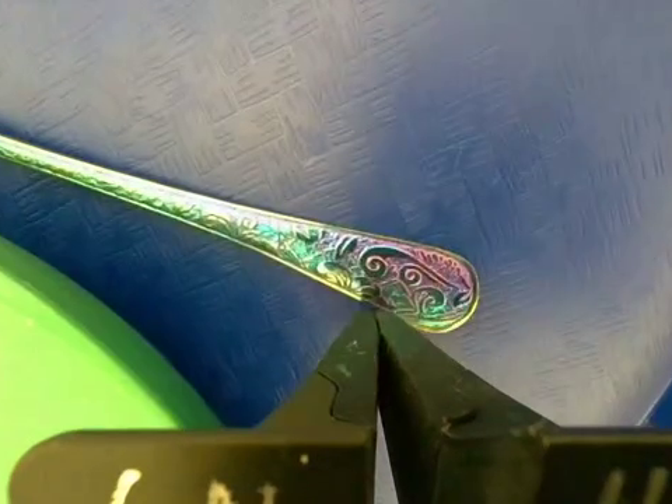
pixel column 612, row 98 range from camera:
0.103 metres
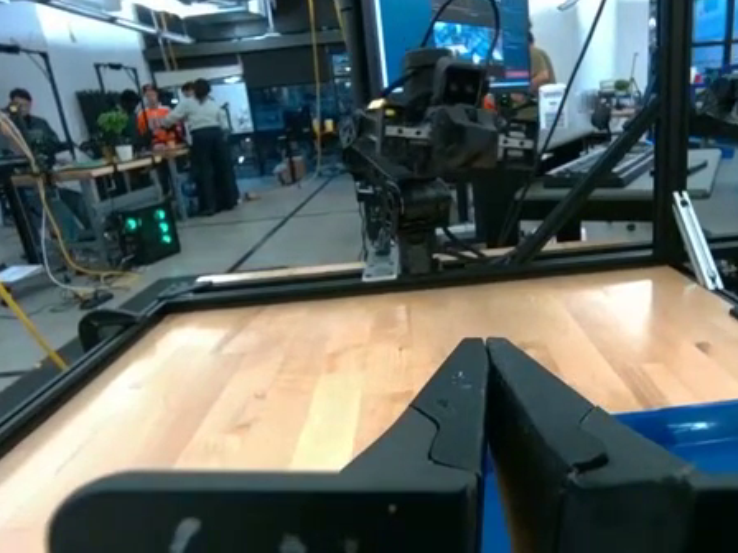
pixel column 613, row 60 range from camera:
4.552 metres
